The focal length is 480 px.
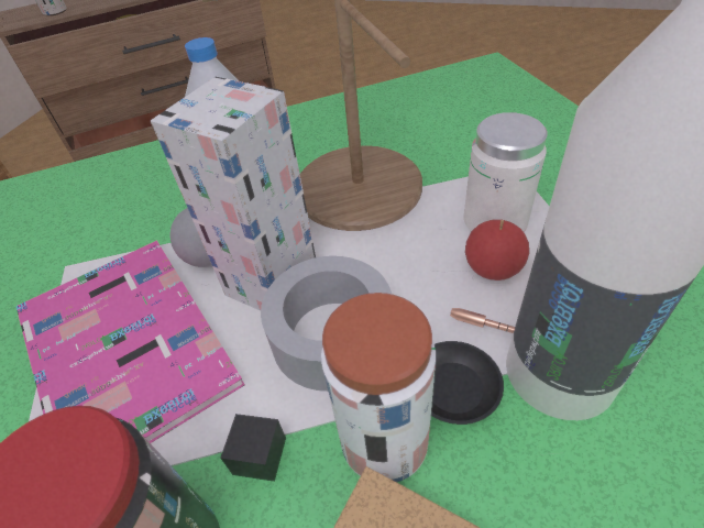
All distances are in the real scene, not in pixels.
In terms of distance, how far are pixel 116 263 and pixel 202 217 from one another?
180mm

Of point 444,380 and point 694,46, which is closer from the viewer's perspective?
point 694,46

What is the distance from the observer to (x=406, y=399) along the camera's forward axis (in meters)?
0.26

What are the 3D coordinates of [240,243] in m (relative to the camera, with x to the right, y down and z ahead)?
(-0.094, -0.017, 0.403)

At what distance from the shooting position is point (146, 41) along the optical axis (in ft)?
4.50

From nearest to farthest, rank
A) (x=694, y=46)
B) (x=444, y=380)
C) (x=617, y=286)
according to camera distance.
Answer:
(x=694, y=46) → (x=617, y=286) → (x=444, y=380)

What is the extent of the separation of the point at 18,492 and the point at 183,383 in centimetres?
19.3

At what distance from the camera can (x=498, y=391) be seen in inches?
15.01

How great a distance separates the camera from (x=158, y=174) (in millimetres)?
656

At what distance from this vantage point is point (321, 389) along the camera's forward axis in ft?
1.34

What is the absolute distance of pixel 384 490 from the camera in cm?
31.6

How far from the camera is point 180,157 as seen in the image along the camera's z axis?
0.36 metres

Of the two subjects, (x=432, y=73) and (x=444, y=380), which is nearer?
(x=444, y=380)

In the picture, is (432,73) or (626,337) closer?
(626,337)

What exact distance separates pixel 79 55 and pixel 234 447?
1.37 m

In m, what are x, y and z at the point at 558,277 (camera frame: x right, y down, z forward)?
(0.125, 0.008, 0.290)

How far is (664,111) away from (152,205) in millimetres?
561

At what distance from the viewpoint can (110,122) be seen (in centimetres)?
155.1

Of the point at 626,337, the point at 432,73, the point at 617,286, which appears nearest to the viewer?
the point at 617,286

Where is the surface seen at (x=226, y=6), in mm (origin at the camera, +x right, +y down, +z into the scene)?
(-369, -756, 1406)

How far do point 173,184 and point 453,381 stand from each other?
0.45m

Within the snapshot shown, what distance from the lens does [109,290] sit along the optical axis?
0.49m

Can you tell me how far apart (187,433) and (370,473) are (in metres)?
0.16
